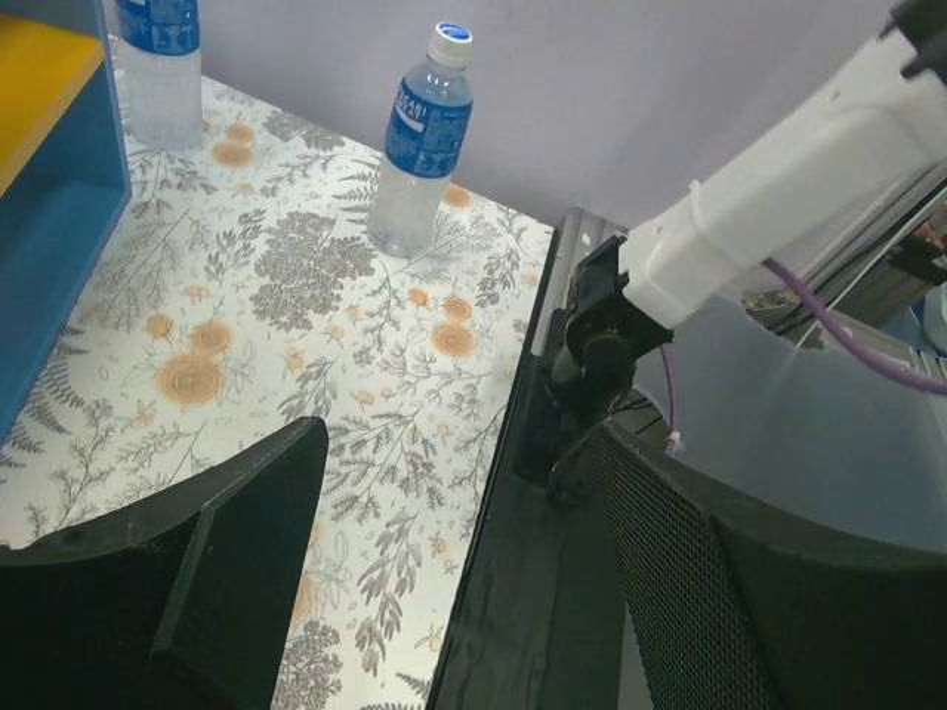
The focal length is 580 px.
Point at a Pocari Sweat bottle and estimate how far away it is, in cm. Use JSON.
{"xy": [435, 99], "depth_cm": 45.4}
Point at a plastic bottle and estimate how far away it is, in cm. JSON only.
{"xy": [159, 28], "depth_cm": 48.1}
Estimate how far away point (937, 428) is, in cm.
67.7
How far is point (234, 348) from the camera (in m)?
0.454
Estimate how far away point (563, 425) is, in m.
0.494
